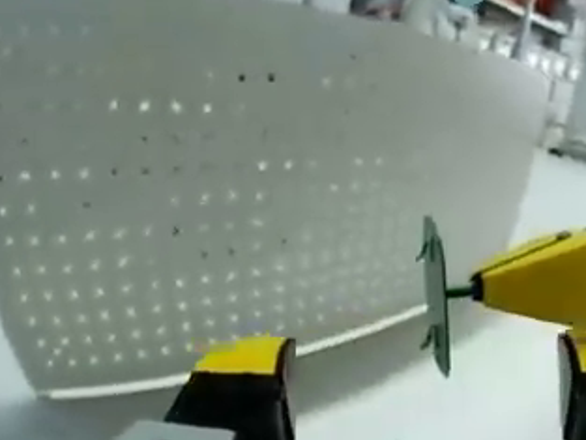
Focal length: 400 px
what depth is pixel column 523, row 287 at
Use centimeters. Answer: ~8.6 centimeters
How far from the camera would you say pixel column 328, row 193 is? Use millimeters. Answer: ~385 millimeters
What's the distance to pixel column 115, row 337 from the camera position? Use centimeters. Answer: ~34.6 centimeters
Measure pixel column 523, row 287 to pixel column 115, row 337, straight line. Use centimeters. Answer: ~36.2 centimeters
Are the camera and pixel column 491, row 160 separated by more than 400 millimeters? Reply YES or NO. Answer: YES
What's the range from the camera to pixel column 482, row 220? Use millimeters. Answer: ~527 millimeters
